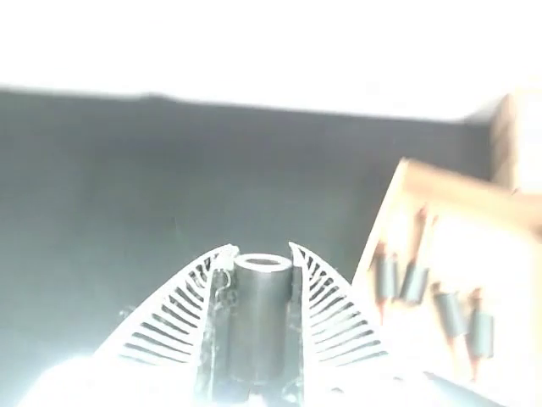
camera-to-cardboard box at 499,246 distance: 342 mm
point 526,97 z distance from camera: 357 mm
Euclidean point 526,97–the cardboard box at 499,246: 142 mm
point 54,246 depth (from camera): 446 mm
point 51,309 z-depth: 408 mm
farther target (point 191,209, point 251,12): point 191,209
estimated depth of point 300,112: 469 mm
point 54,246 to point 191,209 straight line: 166 mm
